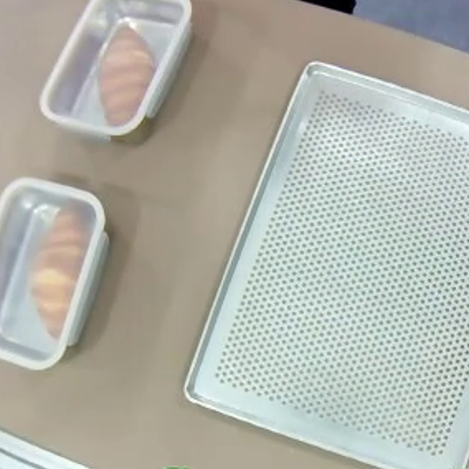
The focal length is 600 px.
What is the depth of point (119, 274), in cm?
63.4
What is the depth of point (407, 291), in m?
0.63
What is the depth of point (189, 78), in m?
0.65
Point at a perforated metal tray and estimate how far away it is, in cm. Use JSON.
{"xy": [380, 265], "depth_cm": 63.7}
